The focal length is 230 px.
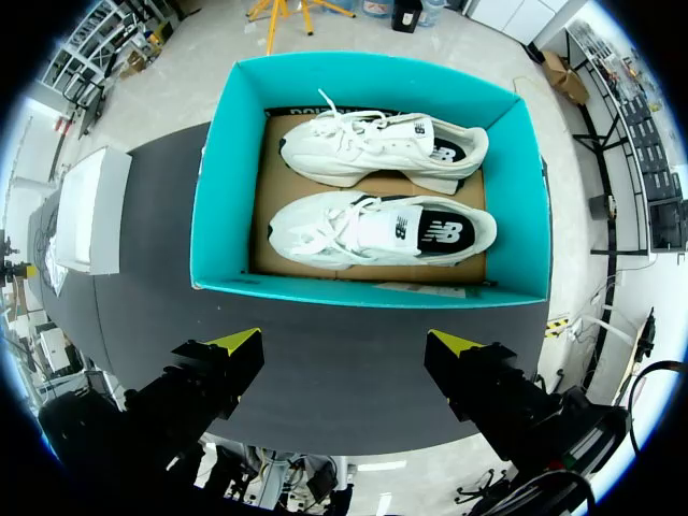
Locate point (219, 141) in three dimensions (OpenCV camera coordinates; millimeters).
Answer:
(-145, -130, 210)

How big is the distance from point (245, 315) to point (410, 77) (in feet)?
1.44

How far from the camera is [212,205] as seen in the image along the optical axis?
21.9 centimetres

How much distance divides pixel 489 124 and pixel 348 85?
0.24 m

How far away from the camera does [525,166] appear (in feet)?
0.74

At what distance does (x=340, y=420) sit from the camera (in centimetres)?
35.3

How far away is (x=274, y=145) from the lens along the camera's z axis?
1.106 ft

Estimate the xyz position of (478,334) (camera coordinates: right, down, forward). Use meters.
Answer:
(0.249, 0.152, 0.354)

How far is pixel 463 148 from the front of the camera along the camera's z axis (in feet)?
0.95

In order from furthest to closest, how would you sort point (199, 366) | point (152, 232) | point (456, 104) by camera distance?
point (152, 232), point (456, 104), point (199, 366)

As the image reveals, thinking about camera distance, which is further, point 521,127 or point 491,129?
point 491,129

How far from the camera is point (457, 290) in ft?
0.87

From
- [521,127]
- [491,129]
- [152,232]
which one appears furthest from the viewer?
[152,232]

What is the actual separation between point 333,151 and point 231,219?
158mm

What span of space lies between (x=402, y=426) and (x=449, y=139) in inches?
20.89

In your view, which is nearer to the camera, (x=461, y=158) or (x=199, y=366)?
(x=199, y=366)

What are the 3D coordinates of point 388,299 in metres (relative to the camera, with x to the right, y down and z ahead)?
(0.040, 0.043, 0.209)

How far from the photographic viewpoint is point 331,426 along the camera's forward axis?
35.2 cm

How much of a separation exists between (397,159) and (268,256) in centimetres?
23.2

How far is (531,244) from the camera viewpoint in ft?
0.75

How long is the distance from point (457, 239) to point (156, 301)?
56.4cm

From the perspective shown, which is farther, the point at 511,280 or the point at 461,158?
the point at 461,158

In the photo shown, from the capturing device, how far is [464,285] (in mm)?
319
